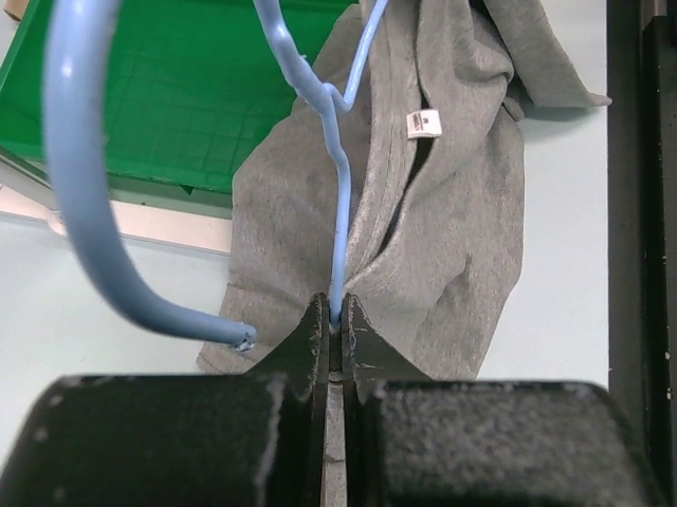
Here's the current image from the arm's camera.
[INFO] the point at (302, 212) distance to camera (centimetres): 31.0
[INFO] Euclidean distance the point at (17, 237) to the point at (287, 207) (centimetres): 29.0
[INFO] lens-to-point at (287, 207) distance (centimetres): 31.1
